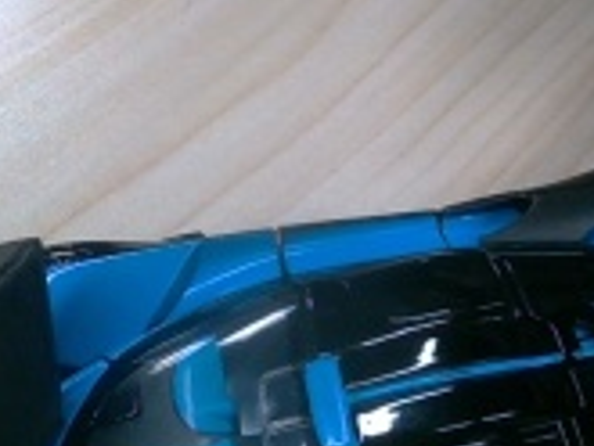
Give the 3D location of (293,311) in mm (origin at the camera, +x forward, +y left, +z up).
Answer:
(101, 0, -11)

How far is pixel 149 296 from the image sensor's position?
105 millimetres

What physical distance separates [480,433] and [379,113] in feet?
0.277

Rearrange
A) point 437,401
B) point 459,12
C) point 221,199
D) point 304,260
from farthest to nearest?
point 459,12, point 221,199, point 304,260, point 437,401

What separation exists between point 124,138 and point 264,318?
0.205 ft

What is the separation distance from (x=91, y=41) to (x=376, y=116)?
2.41 inches

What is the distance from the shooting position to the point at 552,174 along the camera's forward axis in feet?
0.496

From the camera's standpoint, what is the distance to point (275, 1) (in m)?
0.173

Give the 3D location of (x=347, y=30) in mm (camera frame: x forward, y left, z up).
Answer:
(170, -11, 42)

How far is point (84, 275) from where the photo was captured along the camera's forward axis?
10.5 centimetres

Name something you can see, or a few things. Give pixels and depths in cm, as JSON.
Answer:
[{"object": "blue toy car", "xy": [412, 426], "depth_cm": 8.5}]

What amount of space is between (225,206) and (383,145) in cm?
3.4

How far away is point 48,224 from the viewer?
5.42 inches

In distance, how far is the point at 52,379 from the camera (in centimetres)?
9.0

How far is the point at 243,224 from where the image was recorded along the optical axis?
0.140 m

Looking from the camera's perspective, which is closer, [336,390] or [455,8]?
[336,390]

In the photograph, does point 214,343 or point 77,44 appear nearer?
point 214,343

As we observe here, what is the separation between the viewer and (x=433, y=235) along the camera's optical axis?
0.369 ft
